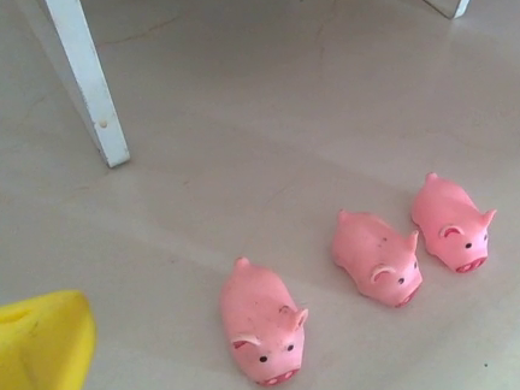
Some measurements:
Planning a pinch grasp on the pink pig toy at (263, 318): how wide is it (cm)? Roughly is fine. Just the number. 3
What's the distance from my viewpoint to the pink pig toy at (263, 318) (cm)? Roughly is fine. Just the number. 19
